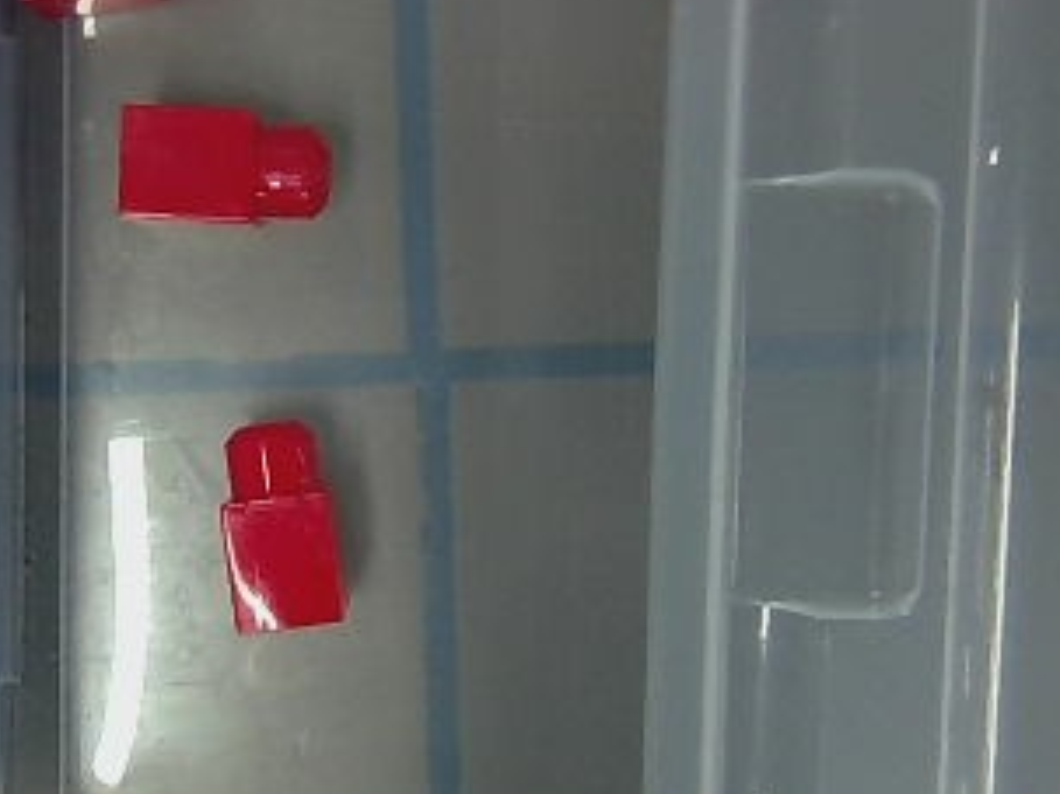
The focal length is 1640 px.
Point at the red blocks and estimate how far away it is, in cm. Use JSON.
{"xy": [225, 162], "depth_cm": 44.4}
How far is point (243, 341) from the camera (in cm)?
47.2
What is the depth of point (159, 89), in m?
0.46
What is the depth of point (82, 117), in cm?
46.4
